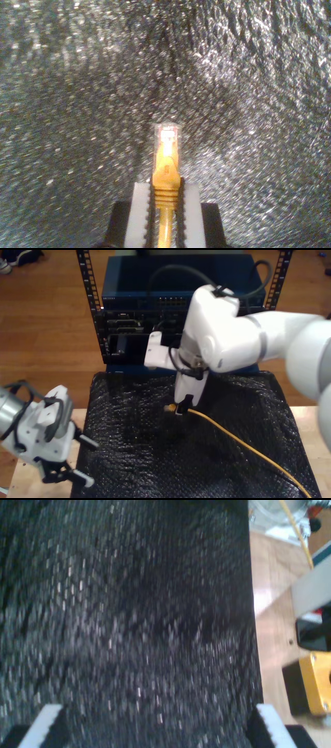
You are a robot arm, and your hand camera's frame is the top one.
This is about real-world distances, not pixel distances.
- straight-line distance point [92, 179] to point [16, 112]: 8.1 cm
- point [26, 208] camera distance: 26.9 cm
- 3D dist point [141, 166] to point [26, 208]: 10.6 cm
